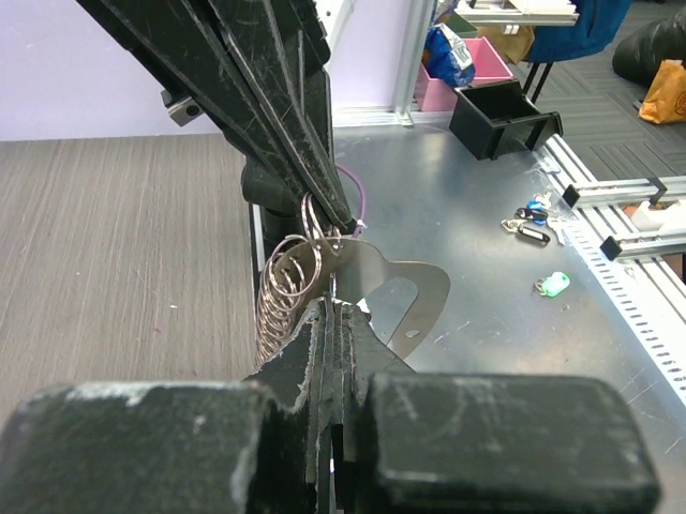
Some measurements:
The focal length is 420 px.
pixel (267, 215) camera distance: 21 in
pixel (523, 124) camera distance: 27 in
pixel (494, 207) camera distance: 26 in
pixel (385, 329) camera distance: 20 in
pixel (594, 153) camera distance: 88 in
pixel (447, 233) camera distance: 24 in
